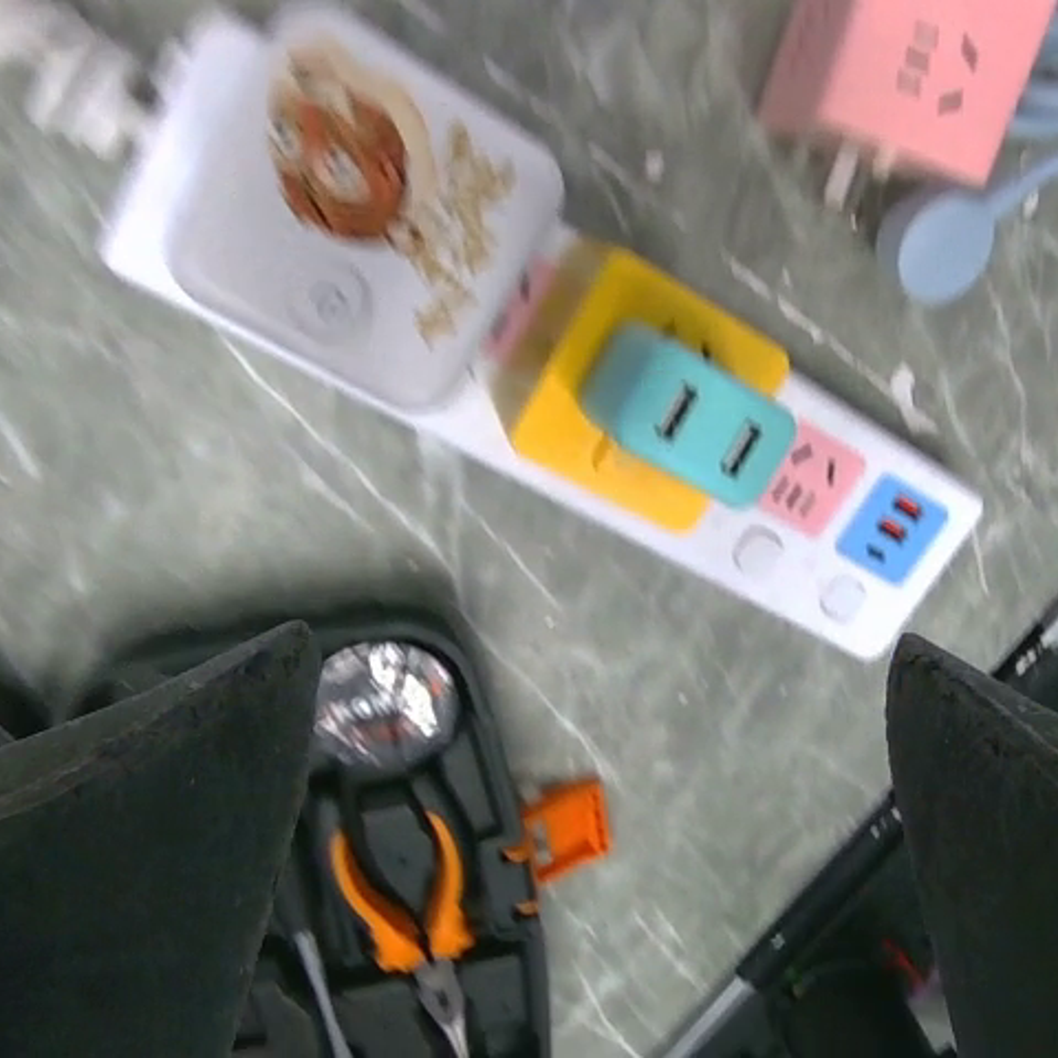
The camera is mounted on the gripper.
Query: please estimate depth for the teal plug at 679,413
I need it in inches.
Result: Its depth is about 8.3 in.
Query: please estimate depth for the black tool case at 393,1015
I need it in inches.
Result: Its depth is about 15.8 in.
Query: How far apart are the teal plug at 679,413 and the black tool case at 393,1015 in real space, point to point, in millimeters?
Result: Around 321 mm.
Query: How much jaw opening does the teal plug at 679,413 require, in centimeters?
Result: 2.5 cm wide.
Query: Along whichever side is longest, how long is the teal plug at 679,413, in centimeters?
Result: Looks like 5.0 cm.
